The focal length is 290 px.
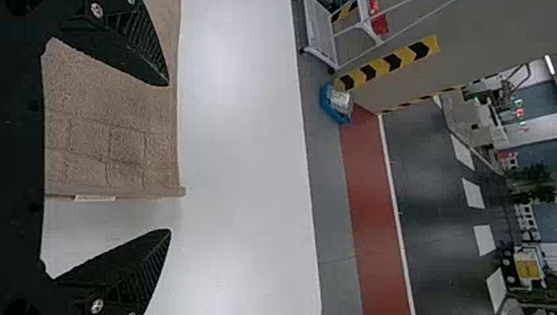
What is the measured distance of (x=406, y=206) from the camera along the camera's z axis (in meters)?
3.001

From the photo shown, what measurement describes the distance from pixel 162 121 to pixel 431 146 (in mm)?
4833

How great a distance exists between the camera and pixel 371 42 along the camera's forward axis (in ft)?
6.899

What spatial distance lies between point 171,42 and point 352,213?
2.002 meters

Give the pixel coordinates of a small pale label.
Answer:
(95,197)

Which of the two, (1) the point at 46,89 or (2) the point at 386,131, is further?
(2) the point at 386,131

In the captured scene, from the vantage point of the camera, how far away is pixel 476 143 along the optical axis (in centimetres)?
698.0

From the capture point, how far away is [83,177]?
0.215 m

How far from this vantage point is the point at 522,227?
11.447m

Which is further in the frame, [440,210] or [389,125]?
[440,210]

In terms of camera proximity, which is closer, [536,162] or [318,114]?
[318,114]

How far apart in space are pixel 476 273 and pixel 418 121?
275.8 centimetres

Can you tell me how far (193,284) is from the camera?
26.9 centimetres

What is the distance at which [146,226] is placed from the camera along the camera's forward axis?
0.251 meters

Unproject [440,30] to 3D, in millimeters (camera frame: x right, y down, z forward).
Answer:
(1027, -817, 1840)

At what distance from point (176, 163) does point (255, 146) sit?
0.404 ft

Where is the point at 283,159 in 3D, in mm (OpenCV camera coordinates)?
(0, 5, 409)

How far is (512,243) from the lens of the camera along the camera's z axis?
9.286 meters
